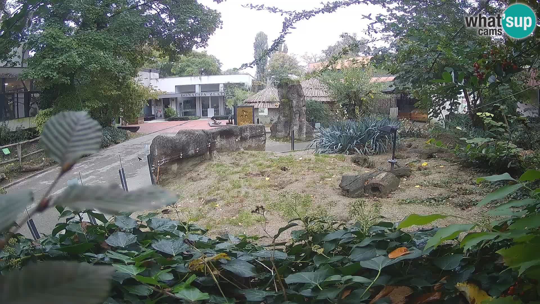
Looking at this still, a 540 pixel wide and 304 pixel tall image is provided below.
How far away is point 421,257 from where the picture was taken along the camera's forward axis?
1096 millimetres

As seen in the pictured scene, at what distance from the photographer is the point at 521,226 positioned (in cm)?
77

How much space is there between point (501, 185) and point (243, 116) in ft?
30.7

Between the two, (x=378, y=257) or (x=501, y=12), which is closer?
(x=378, y=257)

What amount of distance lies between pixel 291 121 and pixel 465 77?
1084cm

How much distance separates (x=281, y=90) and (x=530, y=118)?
359 inches

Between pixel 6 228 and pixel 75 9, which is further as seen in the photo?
pixel 75 9

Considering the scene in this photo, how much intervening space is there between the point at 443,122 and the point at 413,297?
7.38m

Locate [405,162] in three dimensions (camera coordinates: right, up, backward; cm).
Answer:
(202, -16, -587)

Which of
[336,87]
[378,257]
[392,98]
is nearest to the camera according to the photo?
[378,257]

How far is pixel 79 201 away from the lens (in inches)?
7.9

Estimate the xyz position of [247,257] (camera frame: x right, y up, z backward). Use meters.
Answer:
(-0.06, -0.29, -1.11)

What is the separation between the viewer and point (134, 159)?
695cm

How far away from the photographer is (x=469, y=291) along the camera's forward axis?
3.10ft

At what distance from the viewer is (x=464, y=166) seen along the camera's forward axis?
493 cm

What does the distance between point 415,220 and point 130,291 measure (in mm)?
618

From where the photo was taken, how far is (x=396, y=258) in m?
0.98

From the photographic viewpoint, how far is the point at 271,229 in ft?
10.3

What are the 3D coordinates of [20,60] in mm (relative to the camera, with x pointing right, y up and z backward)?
(-5122, 1865, -8102)

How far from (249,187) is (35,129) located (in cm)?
440

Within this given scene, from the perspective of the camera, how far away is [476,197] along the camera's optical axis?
3.61 m

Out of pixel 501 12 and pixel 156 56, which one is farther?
pixel 156 56

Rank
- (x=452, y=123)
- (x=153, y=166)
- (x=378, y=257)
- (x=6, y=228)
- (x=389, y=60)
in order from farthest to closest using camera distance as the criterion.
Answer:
(x=452, y=123), (x=153, y=166), (x=389, y=60), (x=378, y=257), (x=6, y=228)
